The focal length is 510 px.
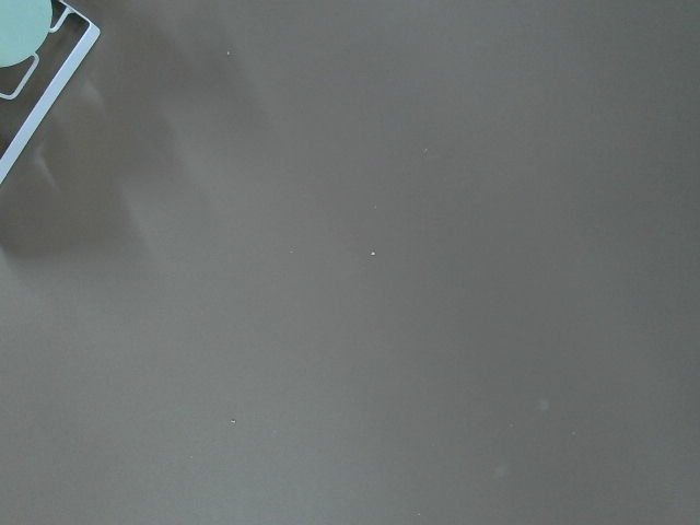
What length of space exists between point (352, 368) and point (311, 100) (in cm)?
22.5

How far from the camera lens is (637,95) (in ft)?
1.361

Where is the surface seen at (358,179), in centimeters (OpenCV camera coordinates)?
(0.6, -7.1, 42.1)

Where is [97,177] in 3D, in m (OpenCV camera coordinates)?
(-0.213, -0.074, 0.428)

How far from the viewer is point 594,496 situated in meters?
0.412

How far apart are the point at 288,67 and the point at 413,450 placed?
0.333 meters

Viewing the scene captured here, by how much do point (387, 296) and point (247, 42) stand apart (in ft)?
0.797

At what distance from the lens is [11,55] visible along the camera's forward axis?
340 mm

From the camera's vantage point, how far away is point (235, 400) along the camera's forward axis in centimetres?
42.2

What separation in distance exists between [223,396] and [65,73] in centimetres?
30.1

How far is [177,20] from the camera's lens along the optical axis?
1.404ft

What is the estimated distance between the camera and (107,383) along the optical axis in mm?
426

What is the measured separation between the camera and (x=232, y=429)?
0.422 meters

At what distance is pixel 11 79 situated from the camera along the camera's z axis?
0.420m

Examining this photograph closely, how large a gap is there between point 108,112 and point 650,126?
0.449 m

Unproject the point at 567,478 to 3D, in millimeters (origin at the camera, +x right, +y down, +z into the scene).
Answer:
(176, 173, 413)

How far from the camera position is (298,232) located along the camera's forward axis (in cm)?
42.2

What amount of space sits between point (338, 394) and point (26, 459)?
0.270 metres
